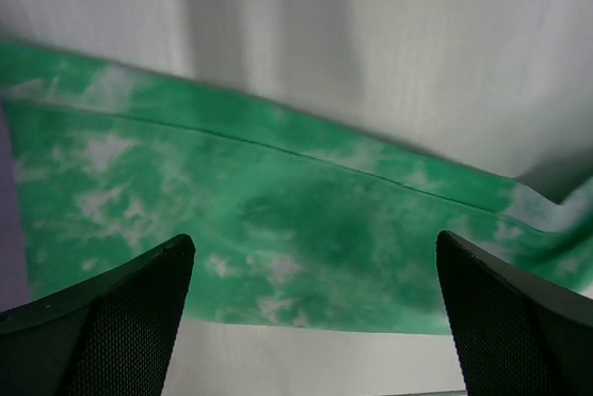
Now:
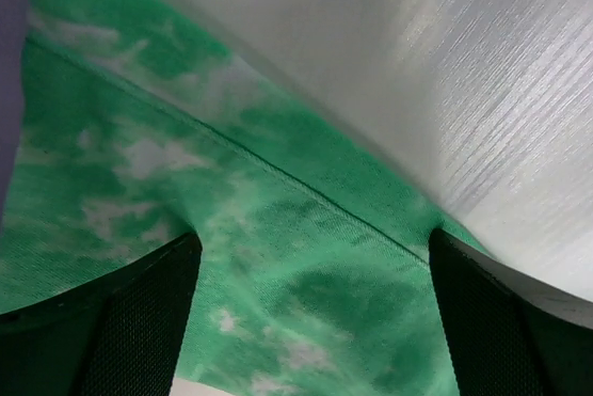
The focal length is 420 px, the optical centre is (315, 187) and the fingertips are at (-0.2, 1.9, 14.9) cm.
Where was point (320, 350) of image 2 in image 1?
[287, 257]
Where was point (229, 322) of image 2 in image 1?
[222, 266]
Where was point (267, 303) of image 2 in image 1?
[229, 235]
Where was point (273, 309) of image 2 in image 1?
[236, 238]
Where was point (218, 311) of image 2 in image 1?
[209, 260]
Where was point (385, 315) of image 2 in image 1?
[317, 209]
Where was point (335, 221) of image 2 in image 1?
[233, 148]
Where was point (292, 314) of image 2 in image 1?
[250, 236]
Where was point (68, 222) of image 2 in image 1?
[72, 216]
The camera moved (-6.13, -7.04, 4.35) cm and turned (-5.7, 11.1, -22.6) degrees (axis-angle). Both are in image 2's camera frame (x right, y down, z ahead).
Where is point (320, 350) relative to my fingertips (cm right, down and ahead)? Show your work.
In image 1: (287, 257)
Lens distortion: small
Corrected for the turn = (287, 257) rotated by (5.7, -11.1, 22.6) degrees = (188, 185)
Parallax in y = 185 - 350 = -165 px
Pixels from centre = 185 - 187 = -2 px
Depth = (focal length · move down - pixels from centre · move ahead) / parallax = (420 · (-7.04) - (-2) · 4.35) / (-165) = (-2956.8 - (-8.7)) / (-165) = -2948.1 / (-165) = 17.9 cm
Right of the camera = (x - centre x) · depth / focal length = (320 - 315) · 17.9 / 420 = 0.2 cm
Down from the camera = (y - centre y) · depth / focal length = (350 - 187) · 17.9 / 420 = 6.9 cm
From the fingertips = (right, down, depth) - fingertips = (0.2, 6.9, 17.9) - (-0.2, 1.9, 14.9) = (0.4, 5.0, 3.0) cm
Between the fingers? no
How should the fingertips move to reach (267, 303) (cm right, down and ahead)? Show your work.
In image 1: (229, 235)
Lens distortion: small
Corrected for the turn = (229, 235) rotated by (5.7, -11.1, 22.6) degrees = (137, 140)
Parallax in y = 140 - 303 = -163 px
Pixels from centre = 140 - 187 = -47 px
Depth = (focal length · move down - pixels from centre · move ahead) / parallax = (420 · (-7.04) - (-47) · 4.35) / (-163) = (-2956.8 - (-204.45)) / (-163) = -2752.35 / (-163) = 16.9 cm
Right of the camera = (x - centre x) · depth / focal length = (267 - 315) · 16.9 / 420 = -1.9 cm
Down from the camera = (y - centre y) · depth / focal length = (303 - 187) · 16.9 / 420 = 4.7 cm
From the fingertips = (right, down, depth) - fingertips = (-1.9, 4.7, 16.9) - (-0.2, 1.9, 14.9) = (-1.7, 2.8, 2.0) cm
Between the fingers? no
